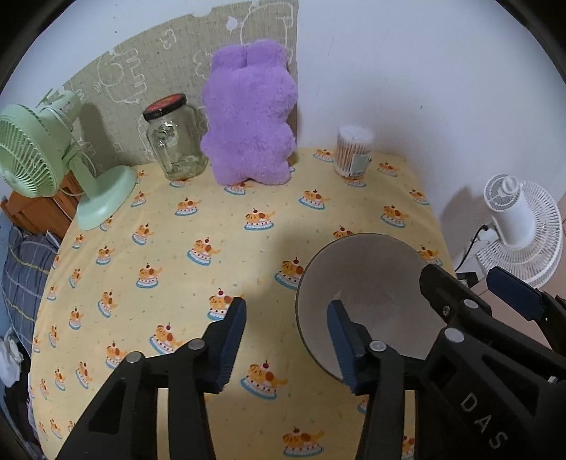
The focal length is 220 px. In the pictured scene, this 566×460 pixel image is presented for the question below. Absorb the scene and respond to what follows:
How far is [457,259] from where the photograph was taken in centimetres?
42.4

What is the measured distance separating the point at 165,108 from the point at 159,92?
0.340 feet

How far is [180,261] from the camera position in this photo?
25.0 cm

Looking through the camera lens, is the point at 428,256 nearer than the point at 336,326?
No

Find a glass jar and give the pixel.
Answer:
[173, 142]

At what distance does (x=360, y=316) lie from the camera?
184 mm

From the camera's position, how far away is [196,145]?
30.4 centimetres

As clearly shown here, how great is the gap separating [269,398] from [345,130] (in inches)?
13.72

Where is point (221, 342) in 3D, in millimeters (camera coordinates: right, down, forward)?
(-26, 38, 79)

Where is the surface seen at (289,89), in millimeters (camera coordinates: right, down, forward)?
(6, -203, 227)

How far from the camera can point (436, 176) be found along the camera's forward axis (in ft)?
1.324

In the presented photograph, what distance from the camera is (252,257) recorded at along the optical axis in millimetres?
251

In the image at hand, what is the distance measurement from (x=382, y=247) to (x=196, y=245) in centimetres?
21.7

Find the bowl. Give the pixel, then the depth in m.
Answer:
(368,283), 0.187 m

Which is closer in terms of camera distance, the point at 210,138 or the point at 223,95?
the point at 223,95

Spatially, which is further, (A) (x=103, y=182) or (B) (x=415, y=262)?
(A) (x=103, y=182)

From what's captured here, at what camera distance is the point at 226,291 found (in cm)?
23.0

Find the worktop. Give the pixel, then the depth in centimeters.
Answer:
(212, 219), 28.4 centimeters

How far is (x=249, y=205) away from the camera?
29.5 centimetres

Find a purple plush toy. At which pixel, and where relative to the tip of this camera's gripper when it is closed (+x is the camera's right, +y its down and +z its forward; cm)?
(248, 117), offset (-4.6, -19.7, 10.4)

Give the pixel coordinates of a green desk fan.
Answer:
(46,159)

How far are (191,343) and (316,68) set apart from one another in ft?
1.212
